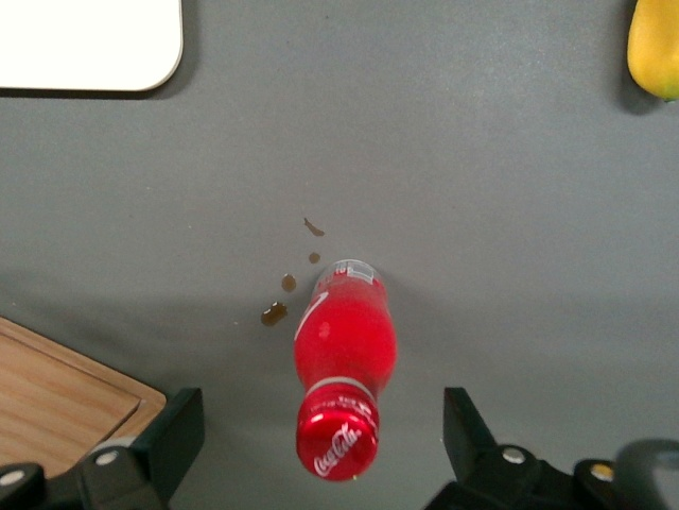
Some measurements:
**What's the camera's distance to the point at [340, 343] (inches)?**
7.0 in

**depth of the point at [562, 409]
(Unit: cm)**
32.8 cm

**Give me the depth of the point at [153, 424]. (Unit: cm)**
11.4 cm

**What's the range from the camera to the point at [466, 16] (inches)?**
10.9 in

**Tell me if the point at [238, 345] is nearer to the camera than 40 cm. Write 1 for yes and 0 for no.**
1

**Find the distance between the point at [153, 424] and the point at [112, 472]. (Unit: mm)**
23 mm

